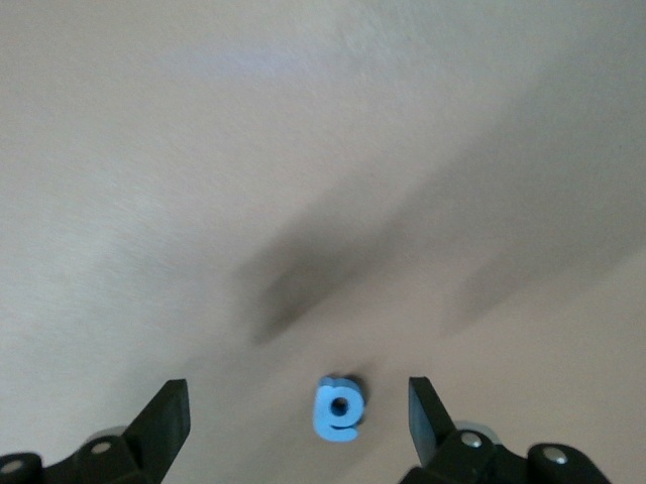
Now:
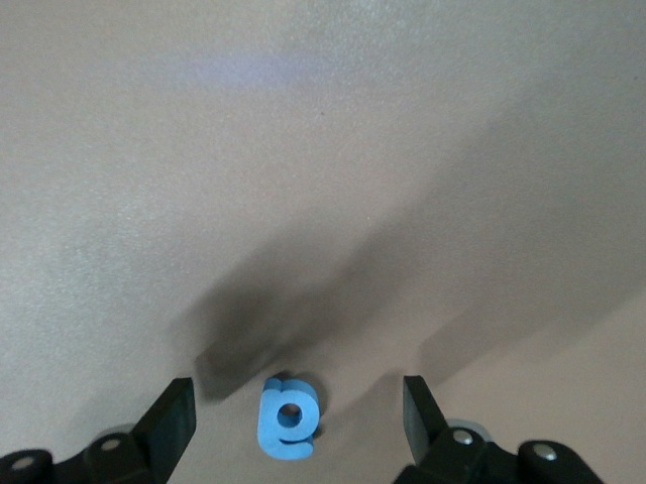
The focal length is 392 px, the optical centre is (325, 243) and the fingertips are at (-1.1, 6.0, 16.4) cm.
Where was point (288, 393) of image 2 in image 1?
[338, 389]
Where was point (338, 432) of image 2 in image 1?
[382, 411]
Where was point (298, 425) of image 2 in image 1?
[346, 414]
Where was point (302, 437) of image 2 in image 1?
[349, 423]
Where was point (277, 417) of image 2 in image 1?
[329, 408]
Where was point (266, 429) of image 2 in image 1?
[321, 417]
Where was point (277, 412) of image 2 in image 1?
[329, 404]
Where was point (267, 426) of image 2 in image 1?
[322, 415]
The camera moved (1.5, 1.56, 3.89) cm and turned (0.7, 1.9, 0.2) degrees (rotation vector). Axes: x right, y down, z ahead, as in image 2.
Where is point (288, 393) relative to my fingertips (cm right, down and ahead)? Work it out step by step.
Same point in image 1: (338, 389)
Lens distortion: small
Corrected for the turn = (338, 389) rotated by (-0.7, -1.9, -0.2) degrees = (326, 394)
Disparity in x = 326 - 288 = 38 px
Pixels from centre = 326 - 325 = 1 px
Depth = (focal length * move right - pixels from centre * move ahead) / disparity = (392 * 1.5 - 1 * 3.89) / 38 = (588 - 3.89) / 38 = 584.11 / 38 = 15.4 cm
Right of the camera = (x - centre x) * depth / focal length = (288 - 325) * 15.4 / 392 = -1.5 cm
Down from the camera = (y - centre y) * depth / focal length = (393 - 243) * 15.4 / 392 = 5.9 cm
Offset = (right, down, depth) - fingertips = (-1.5, 5.9, 15.4) - (-1.1, 6.0, 16.4) = (-0.4, -0.1, -1.0) cm
Between the fingers? yes
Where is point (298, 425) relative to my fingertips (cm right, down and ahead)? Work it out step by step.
Same point in image 1: (346, 414)
Lens distortion: small
Corrected for the turn = (346, 414) rotated by (-0.7, -1.9, -0.2) degrees = (334, 419)
Disparity in x = 334 - 298 = 36 px
Pixels from centre = 334 - 325 = 9 px
Depth = (focal length * move right - pixels from centre * move ahead) / disparity = (392 * 1.5 - 9 * 3.89) / 36 = (588 - 35.01) / 36 = 552.99 / 36 = 15.4 cm
Right of the camera = (x - centre x) * depth / focal length = (298 - 325) * 15.4 / 392 = -1.1 cm
Down from the camera = (y - centre y) * depth / focal length = (425 - 243) * 15.4 / 392 = 7.2 cm
Offset = (right, down, depth) - fingertips = (-1.1, 7.2, 15.4) - (-1.1, 6.0, 16.4) = (0.0, 1.2, -1.0) cm
Between the fingers? maybe
